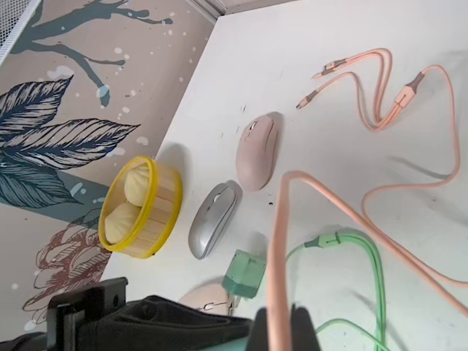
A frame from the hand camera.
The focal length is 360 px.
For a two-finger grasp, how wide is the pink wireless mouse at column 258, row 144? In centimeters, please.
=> 5.7 centimeters
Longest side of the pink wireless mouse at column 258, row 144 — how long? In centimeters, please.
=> 10.6 centimeters
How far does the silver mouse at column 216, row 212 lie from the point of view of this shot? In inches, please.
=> 21.1 inches
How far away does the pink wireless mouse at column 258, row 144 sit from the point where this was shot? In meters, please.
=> 0.522 meters
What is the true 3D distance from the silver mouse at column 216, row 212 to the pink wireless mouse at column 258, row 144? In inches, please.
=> 4.6 inches
